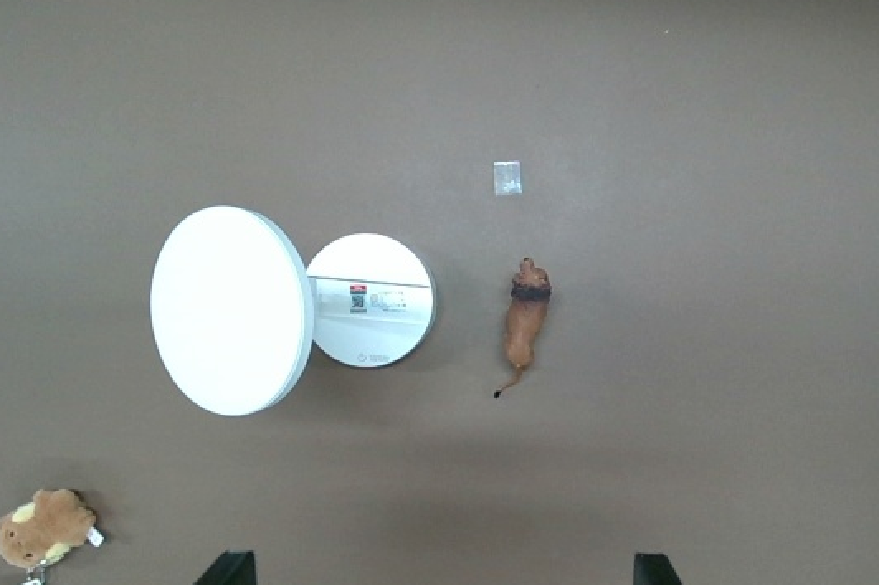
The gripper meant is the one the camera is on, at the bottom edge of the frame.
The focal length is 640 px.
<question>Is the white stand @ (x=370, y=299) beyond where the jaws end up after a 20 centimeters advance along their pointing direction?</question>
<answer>yes</answer>
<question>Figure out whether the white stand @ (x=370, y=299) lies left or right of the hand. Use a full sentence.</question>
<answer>To reach the white stand @ (x=370, y=299), the hand has to go left.</answer>
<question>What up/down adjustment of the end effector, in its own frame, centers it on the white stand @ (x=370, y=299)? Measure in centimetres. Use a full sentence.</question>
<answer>To bring the jaws onto the white stand @ (x=370, y=299) vertically in the wrist view, the gripper should travel 5.0 centimeters up.</answer>
